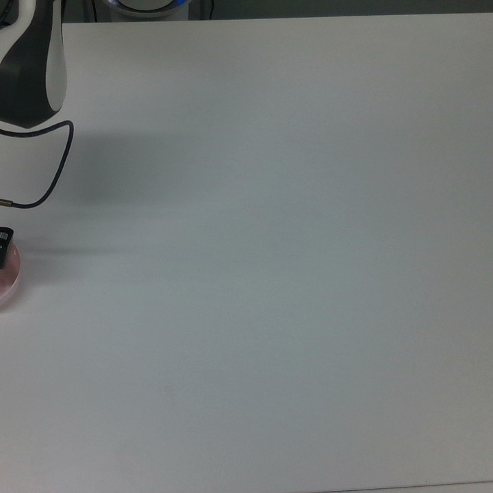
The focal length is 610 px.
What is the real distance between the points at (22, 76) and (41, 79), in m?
0.02
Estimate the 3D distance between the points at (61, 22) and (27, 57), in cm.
8.0
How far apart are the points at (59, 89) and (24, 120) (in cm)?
4.9
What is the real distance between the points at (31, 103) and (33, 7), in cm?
9.5
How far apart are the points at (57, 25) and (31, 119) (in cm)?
10.1
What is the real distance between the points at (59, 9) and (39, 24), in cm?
4.3
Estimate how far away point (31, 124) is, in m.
0.65
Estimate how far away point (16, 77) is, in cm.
59.8
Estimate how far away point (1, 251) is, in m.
0.75
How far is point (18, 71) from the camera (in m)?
0.60
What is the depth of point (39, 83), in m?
0.61
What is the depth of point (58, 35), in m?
0.63
